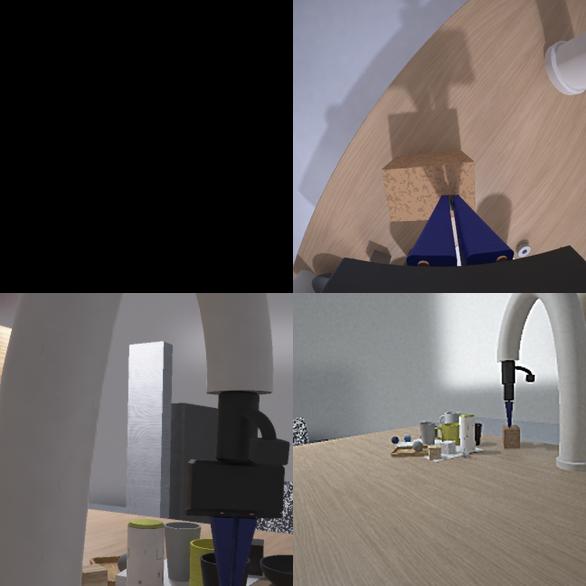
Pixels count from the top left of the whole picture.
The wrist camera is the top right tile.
Which is further off, the box at (426, 183) or the gear at (523, 249)? gear
Distance between the box at (426, 183) and the gear at (523, 249) please
Use inches. Round it. Number only. 9
The spot at (334, 181) is how far from the spot at (423, 82) in inches? Round it. Number only. 8
